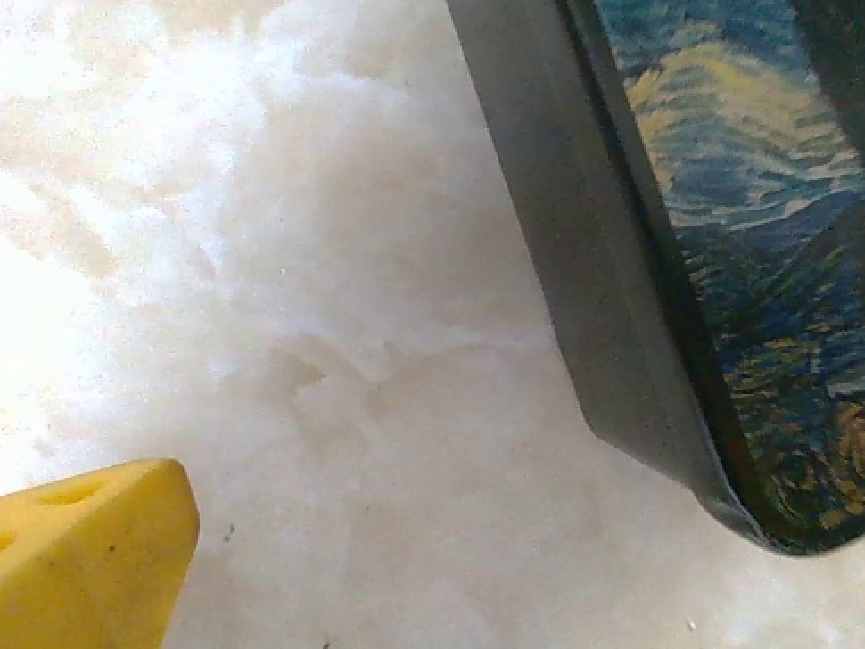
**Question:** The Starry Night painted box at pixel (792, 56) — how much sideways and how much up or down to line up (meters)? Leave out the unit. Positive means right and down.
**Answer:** [+0.040, -0.050]

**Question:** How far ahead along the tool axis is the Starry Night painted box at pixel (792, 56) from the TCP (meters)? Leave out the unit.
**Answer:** 0.045

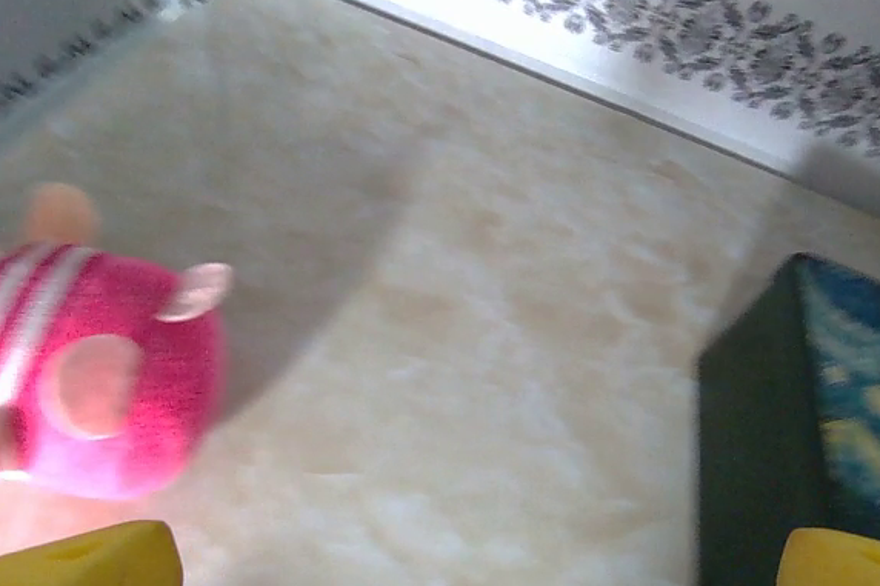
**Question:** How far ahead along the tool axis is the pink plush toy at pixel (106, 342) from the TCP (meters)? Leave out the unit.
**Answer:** 0.095

